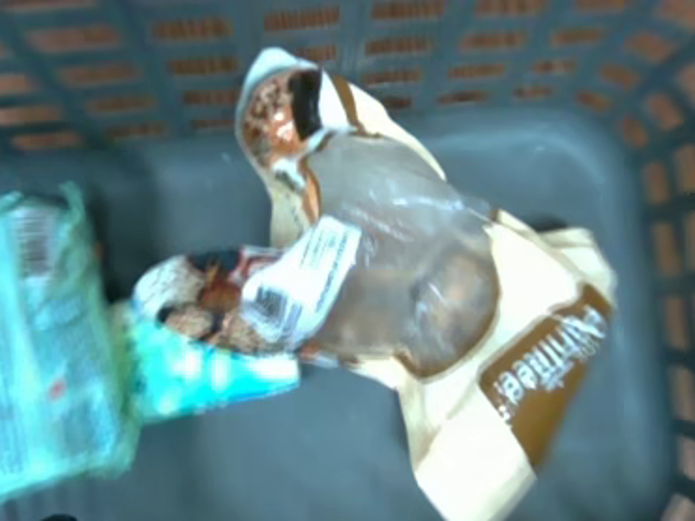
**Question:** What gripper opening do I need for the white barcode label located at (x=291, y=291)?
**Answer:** ~26 millimetres

